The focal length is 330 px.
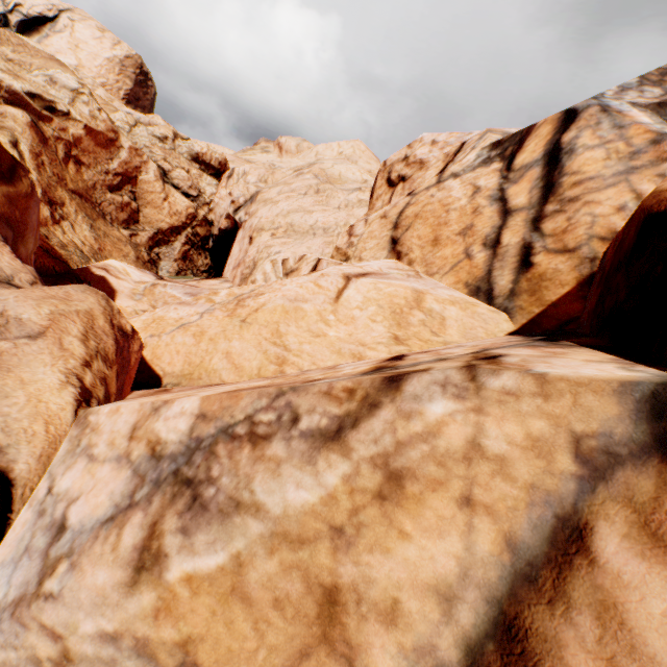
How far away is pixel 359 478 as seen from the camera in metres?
2.86

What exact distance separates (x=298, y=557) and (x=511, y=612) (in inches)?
62.9

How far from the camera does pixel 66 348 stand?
5.32 m

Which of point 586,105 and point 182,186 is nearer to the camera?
point 586,105

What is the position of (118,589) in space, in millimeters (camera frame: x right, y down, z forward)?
(-1849, 2198, 2865)

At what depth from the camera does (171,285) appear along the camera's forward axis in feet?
48.6

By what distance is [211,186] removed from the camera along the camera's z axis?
26.6 m

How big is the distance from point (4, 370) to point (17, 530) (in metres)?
2.13

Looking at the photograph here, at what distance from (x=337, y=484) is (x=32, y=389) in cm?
447

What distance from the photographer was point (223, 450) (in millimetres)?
3346

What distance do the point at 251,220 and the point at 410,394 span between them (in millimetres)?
18733

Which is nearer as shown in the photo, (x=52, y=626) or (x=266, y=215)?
(x=52, y=626)

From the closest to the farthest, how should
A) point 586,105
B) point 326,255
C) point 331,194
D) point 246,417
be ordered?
point 246,417
point 586,105
point 326,255
point 331,194

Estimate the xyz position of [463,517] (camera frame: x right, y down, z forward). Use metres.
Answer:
(1.01, 1.43, 2.59)

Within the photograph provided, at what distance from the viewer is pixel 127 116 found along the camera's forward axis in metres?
24.0

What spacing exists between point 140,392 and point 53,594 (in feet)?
14.1

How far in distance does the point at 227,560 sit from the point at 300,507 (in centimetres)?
75

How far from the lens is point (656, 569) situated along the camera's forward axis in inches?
80.0

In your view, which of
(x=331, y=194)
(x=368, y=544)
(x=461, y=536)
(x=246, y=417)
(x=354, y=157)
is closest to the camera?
(x=461, y=536)

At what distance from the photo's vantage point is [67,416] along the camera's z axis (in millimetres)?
4664

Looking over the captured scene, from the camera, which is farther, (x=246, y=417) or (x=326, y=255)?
(x=326, y=255)

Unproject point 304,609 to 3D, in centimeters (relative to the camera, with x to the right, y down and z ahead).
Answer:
(-23, 222, 268)

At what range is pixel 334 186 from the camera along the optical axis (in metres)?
20.6
